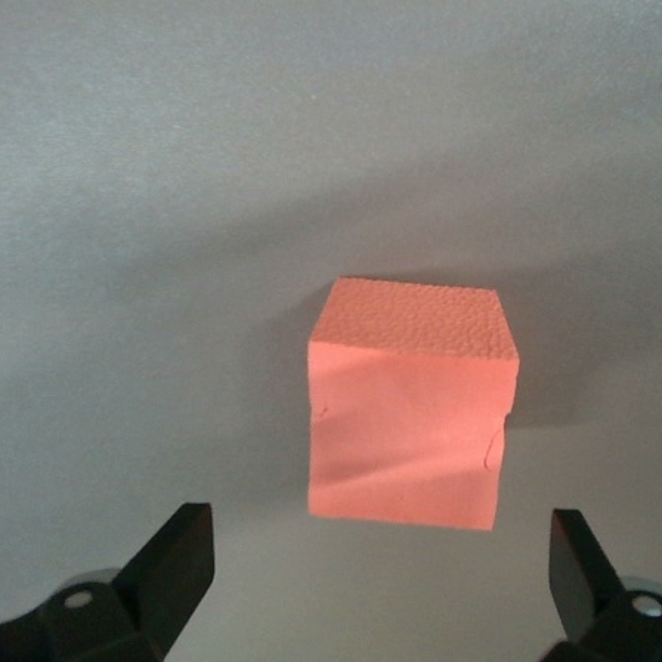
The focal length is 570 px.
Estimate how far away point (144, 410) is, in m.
0.233
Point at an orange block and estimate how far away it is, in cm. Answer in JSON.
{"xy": [411, 405], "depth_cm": 16.3}
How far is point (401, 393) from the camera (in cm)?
16.2
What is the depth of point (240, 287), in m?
0.212
